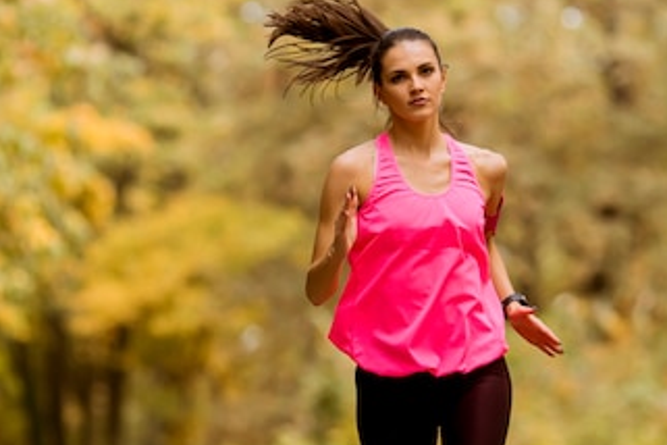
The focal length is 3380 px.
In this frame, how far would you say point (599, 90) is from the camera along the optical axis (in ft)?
129

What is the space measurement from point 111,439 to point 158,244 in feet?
35.2

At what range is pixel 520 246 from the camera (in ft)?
131

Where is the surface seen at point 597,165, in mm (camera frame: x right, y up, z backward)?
(2915, 631, -37278)

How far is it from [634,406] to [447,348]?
19547 millimetres

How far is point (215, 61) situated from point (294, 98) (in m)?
3.07

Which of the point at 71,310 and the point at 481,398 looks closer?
the point at 481,398

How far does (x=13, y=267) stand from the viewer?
26.4 meters

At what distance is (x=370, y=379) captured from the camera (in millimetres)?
10335

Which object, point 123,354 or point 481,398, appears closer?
point 481,398

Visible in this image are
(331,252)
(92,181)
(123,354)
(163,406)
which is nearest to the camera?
(331,252)

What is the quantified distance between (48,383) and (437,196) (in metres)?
38.8

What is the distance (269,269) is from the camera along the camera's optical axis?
44.4 meters

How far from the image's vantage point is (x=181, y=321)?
39.0m

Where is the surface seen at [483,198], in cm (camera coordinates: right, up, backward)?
(46, 7, -1036)

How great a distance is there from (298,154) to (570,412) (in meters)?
10.3

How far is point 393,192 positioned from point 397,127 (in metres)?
0.29

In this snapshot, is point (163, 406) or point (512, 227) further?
point (163, 406)

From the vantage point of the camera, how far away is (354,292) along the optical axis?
10280 mm

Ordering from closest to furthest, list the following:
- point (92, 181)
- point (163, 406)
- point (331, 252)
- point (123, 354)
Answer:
point (331, 252) → point (92, 181) → point (123, 354) → point (163, 406)

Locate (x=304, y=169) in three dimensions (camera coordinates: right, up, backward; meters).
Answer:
(-0.34, 0.62, -39.47)

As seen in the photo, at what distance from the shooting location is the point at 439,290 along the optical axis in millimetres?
10027

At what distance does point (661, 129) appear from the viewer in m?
33.2
